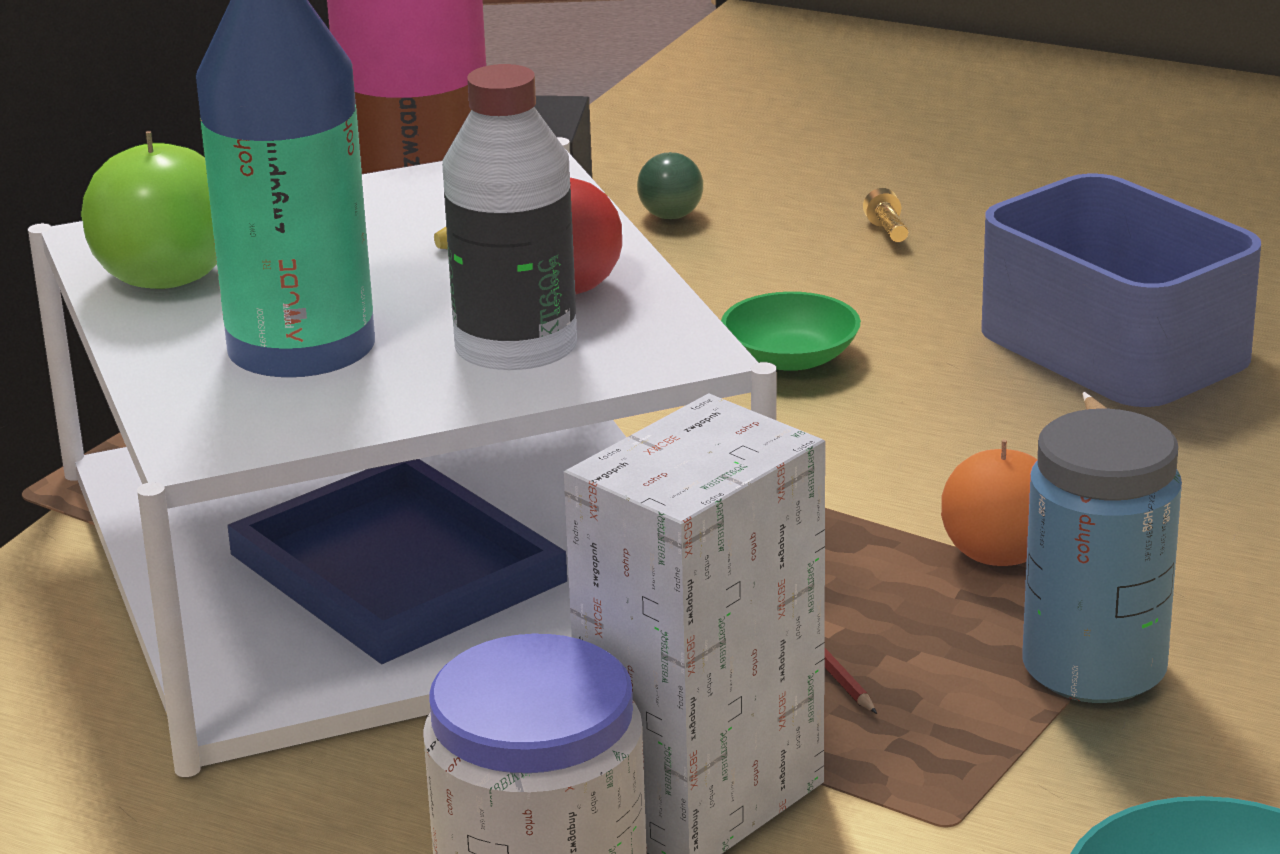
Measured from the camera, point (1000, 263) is 1.6 meters away.
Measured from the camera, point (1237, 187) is 1.8 meters away.
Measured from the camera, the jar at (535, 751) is 1.1 meters away.
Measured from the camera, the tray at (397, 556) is 1.4 meters away.
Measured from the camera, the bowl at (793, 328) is 1.6 meters away.
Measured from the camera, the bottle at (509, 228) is 1.2 meters away.
